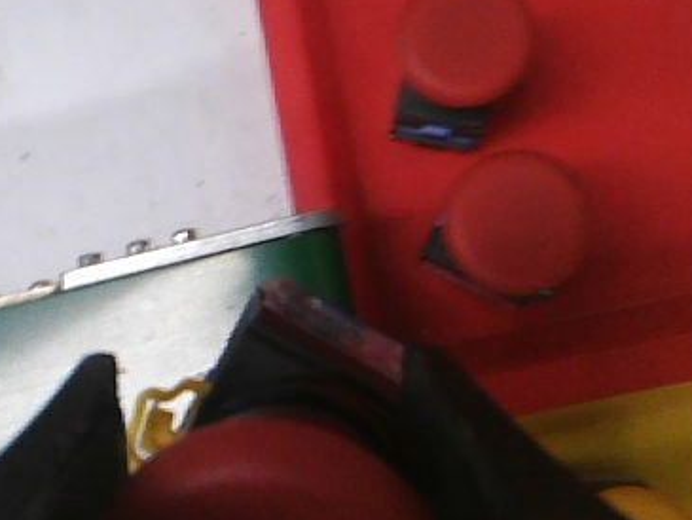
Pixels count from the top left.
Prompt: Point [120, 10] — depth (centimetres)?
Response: Somewhere near 33.6 centimetres.

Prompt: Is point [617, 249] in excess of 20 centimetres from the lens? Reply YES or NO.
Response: YES

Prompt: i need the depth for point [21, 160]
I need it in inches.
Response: It's roughly 13.0 inches from the lens.

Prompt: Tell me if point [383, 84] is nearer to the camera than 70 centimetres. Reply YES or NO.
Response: YES

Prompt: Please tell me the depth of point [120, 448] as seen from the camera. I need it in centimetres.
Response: That's 10.8 centimetres.

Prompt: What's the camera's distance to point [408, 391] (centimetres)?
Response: That's 11.5 centimetres.

